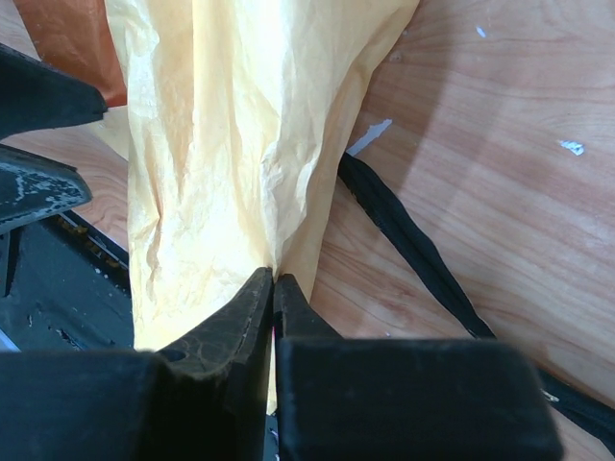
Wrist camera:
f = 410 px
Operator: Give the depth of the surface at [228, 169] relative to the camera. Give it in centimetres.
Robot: 14.4 cm
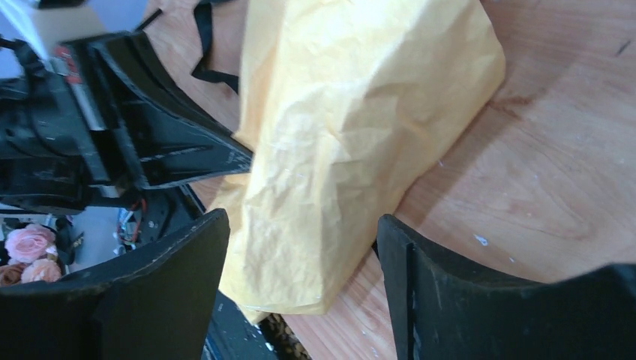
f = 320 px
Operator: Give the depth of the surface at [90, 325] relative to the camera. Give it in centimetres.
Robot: 6.0 cm
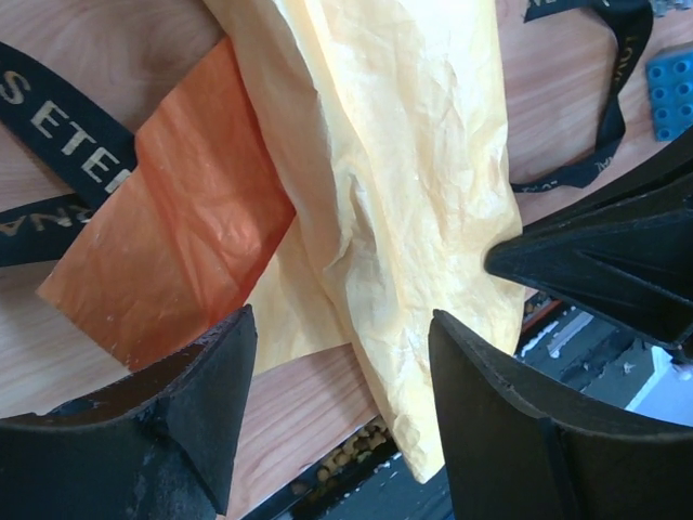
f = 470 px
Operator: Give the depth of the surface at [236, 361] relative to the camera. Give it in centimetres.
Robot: 11.9 cm
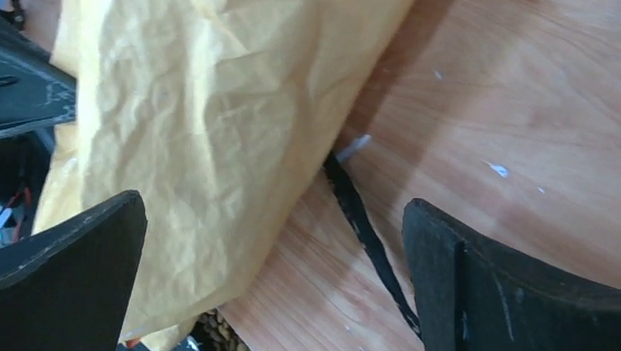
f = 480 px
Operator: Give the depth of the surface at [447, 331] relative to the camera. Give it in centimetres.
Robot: 10.8 cm
